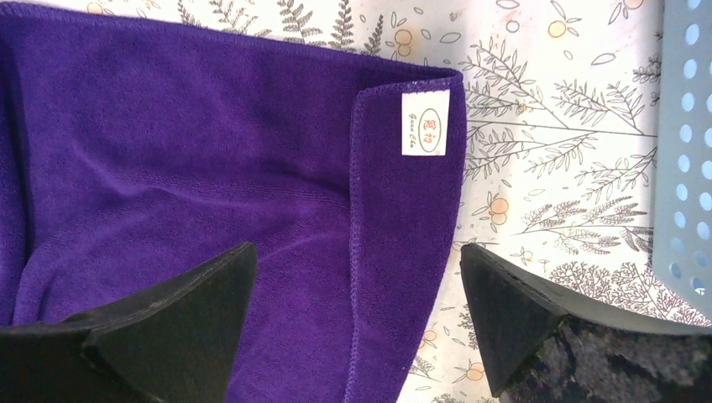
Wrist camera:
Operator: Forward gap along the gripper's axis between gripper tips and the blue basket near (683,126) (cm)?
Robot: 5.8 centimetres in the pointing direction.
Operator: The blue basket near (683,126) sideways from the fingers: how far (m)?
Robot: Roughly 0.156 metres right.
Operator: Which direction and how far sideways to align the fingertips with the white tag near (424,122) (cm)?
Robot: 3.4 centimetres right.
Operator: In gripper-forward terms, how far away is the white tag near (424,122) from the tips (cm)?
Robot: Roughly 7.2 centimetres.
